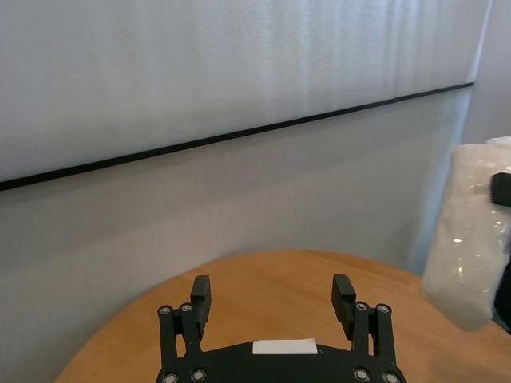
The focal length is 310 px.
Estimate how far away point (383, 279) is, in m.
0.525
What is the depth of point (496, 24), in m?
0.960
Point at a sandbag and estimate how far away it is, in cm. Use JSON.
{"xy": [467, 231], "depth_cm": 18.8}
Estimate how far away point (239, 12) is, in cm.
50.8
